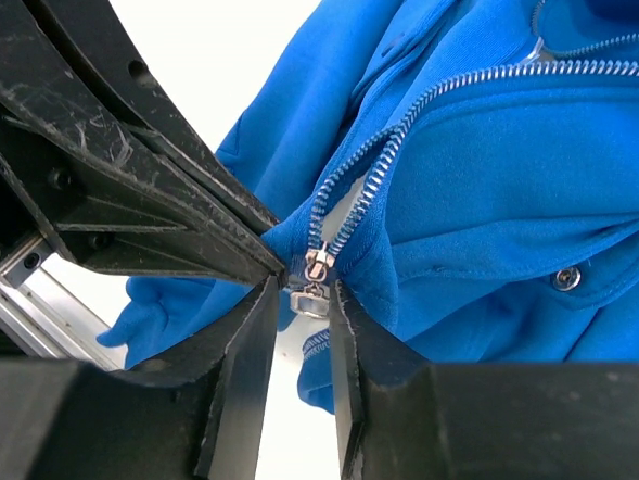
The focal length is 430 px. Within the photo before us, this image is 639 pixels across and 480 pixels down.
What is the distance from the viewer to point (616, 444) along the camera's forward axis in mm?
30

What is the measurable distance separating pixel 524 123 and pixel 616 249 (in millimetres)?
80

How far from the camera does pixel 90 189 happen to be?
148 mm

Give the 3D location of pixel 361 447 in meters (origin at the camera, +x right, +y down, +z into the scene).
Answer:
(0.006, 0.030, 0.061)

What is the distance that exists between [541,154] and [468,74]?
0.040 meters

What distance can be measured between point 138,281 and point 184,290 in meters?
0.038

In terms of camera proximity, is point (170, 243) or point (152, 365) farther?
point (170, 243)

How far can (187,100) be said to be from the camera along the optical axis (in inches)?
16.36

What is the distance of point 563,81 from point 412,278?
0.326ft

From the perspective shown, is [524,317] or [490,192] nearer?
[490,192]

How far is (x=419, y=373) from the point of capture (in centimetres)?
4.1

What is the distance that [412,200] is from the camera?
0.568 ft

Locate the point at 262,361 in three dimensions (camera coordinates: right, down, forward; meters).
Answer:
(-0.016, 0.034, 0.119)

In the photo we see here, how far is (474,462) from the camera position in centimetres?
3.0

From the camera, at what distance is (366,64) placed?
25.6 cm

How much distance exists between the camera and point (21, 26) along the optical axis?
108 millimetres

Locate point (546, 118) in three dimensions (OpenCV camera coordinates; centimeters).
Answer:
(8.2, -4.4, 15.3)

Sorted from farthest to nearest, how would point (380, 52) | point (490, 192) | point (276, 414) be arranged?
point (276, 414) > point (380, 52) > point (490, 192)

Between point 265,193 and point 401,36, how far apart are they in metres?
0.119

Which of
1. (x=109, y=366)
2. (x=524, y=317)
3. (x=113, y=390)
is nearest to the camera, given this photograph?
(x=113, y=390)

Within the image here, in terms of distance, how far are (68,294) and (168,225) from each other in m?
0.304

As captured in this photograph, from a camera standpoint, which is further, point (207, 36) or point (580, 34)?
point (207, 36)

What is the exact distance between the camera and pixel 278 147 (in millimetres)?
270
